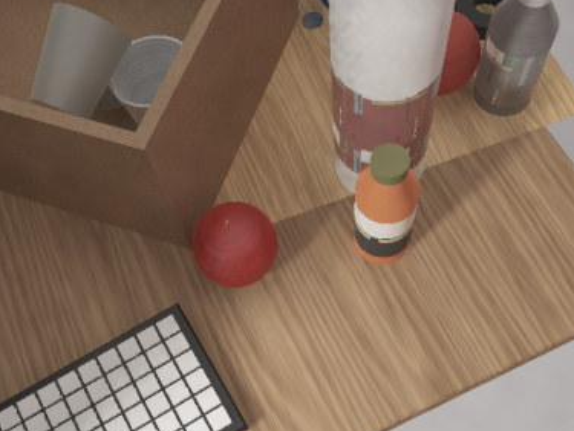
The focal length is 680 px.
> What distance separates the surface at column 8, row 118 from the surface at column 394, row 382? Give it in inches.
Approx. 14.8 inches
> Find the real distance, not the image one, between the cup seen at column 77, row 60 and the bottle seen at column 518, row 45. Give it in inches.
Approx. 14.9 inches
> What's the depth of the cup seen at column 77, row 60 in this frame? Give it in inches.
Approx. 23.4 inches
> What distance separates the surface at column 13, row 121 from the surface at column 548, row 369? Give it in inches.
Approx. 51.9 inches
